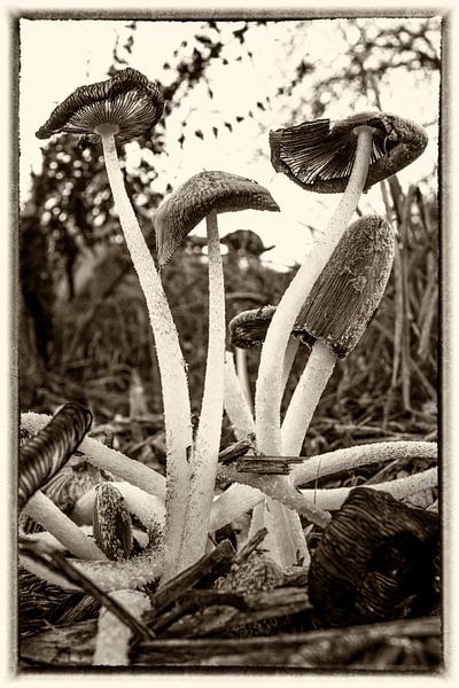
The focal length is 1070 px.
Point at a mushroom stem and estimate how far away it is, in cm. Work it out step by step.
Location: (163, 352)
Edge pixels: (111, 135), (173, 559)
Apparent size = sqrt((173 - 111)**2 + (559 - 135)**2) = 429 px
Real size ~ 10.0 cm
Distance = focal length * real size / apparent size = 1070 * 10.0 / 429 = 24.9 cm
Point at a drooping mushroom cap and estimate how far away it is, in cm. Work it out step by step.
Location: (339, 147)
Edge pixels: (271, 159), (427, 139)
Apparent size = sqrt((427 - 271)**2 + (159 - 139)**2) = 157 px
Real size ~ 3.8 cm
Distance = focal length * real size / apparent size = 1070 * 3.8 / 157 = 25.9 cm
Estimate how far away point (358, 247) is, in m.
0.26
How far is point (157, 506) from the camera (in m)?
0.26
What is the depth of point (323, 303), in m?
0.26
